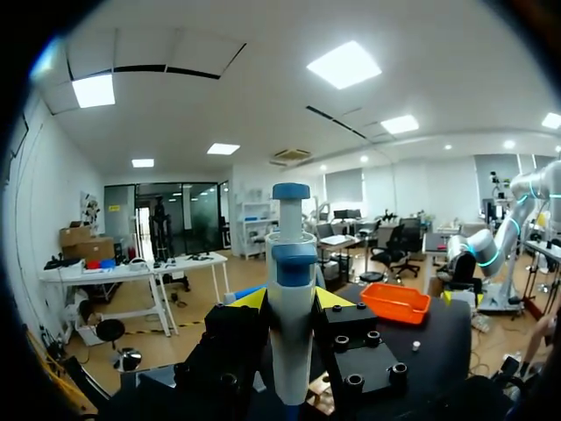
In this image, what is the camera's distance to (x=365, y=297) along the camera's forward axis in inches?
26.11

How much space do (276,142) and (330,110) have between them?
1527 millimetres

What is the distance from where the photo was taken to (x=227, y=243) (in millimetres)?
6284

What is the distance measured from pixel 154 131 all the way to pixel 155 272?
7.672ft

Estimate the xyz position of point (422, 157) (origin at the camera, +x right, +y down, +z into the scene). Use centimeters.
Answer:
(367.3, -172.2, 400.3)

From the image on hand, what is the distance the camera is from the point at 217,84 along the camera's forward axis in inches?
60.98

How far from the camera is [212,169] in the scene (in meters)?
5.383

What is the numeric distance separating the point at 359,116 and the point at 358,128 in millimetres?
488

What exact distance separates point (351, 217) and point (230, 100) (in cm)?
490.3

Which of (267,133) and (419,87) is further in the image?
(267,133)

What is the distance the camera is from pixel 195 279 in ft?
10.360

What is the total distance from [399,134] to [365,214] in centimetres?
302.0

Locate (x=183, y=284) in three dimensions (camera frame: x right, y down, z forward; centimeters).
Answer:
(-192.5, 118.4, 284.6)

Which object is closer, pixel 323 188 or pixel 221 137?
pixel 221 137

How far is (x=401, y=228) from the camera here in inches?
97.71

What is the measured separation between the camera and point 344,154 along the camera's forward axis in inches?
168.19

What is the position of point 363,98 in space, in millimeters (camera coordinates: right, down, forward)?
(975, -1599, 1945)

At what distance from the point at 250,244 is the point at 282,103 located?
3610 millimetres

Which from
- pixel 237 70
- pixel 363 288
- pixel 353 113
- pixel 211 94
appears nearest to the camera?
pixel 363 288

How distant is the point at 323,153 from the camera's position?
4557 mm

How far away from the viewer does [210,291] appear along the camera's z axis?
2656mm

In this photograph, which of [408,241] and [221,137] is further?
[221,137]

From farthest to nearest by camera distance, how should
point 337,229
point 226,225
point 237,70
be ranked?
point 226,225, point 337,229, point 237,70
